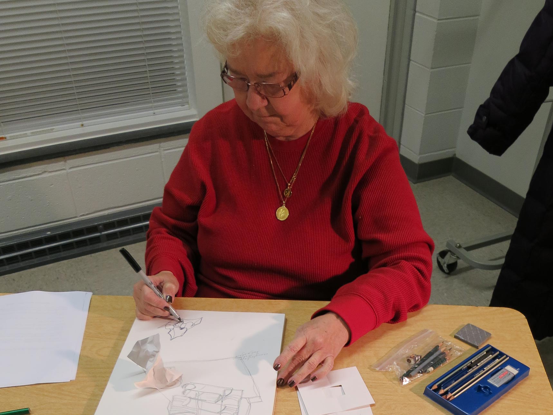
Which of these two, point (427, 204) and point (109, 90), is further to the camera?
point (427, 204)

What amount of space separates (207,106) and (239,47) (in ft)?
4.96

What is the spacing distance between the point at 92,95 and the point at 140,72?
9.4 inches

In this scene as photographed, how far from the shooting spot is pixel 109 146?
2.34 meters

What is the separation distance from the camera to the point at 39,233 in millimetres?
2380

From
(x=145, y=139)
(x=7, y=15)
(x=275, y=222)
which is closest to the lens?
(x=275, y=222)

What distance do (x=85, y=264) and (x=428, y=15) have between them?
2146 millimetres

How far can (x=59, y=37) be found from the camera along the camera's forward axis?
2111mm

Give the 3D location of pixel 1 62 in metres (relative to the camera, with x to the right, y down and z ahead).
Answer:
(-1.13, -0.60, 2.07)

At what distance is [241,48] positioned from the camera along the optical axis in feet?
3.18

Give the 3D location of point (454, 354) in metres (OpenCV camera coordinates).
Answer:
(0.32, 0.27, 0.90)

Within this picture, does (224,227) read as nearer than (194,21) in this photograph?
Yes

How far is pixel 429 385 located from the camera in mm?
824

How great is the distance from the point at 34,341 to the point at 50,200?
5.00 feet

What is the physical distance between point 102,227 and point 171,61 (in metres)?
0.88

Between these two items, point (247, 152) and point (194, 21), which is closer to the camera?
point (247, 152)

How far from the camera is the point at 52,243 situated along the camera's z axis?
2.41 m

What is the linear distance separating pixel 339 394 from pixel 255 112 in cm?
59

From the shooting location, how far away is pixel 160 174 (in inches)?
99.6

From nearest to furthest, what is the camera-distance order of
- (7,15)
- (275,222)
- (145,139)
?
(275,222), (7,15), (145,139)

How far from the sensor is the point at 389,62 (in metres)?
2.88

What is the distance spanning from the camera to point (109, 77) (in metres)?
2.28

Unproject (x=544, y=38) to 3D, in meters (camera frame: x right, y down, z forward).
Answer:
(0.76, -0.48, 1.42)
